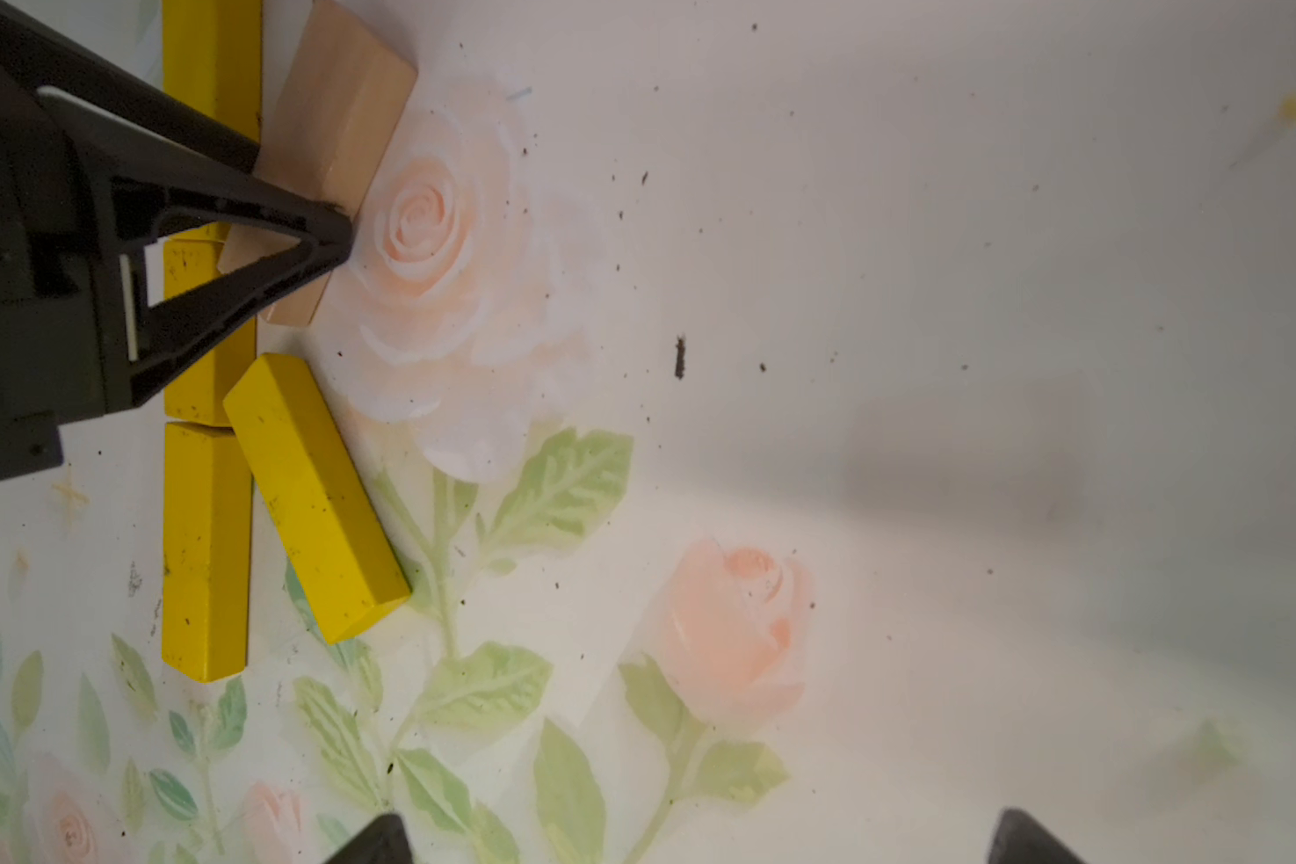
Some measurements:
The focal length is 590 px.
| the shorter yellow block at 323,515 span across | 3.4 cm |
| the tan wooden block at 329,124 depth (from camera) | 18.8 cm |
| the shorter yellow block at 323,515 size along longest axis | 9.5 cm |
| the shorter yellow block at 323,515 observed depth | 19.7 cm |
